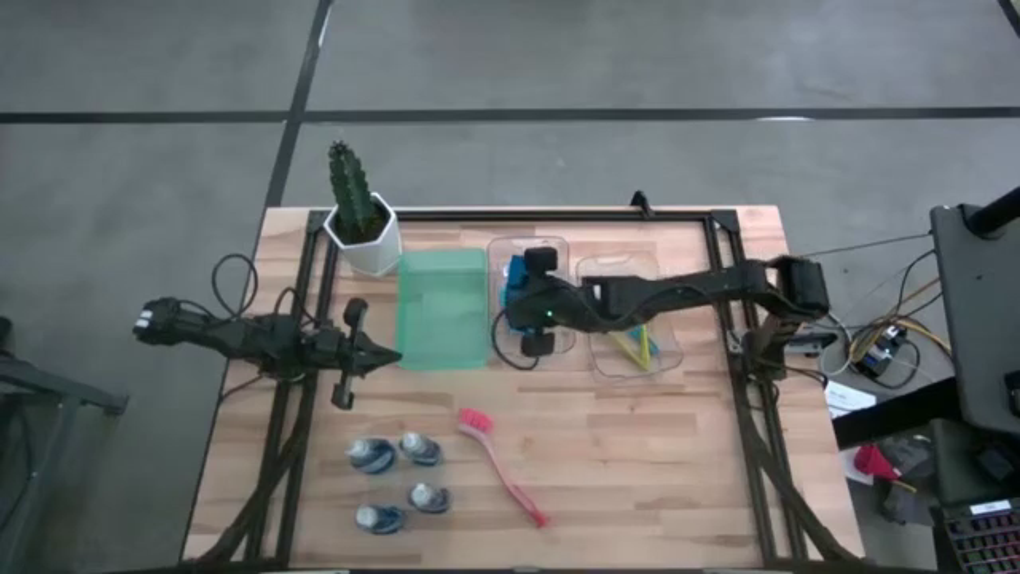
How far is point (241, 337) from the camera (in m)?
0.862
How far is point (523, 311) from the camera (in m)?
0.820
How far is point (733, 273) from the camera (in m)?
0.685
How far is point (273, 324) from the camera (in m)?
0.787
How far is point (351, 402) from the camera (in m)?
0.862
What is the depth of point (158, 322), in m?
0.874
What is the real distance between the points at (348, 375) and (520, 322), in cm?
30.3
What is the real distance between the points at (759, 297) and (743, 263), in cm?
4.9
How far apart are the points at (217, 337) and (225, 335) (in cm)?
1.4
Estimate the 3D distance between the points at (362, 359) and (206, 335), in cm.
27.8
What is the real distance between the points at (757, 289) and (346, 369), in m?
0.633
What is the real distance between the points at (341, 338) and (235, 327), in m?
0.193
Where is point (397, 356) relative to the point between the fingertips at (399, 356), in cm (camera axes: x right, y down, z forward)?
-0.2, -0.1, -0.5
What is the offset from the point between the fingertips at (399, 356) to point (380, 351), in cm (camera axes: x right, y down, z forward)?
-3.1, -0.9, -0.7
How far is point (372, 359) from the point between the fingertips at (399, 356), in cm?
4.5
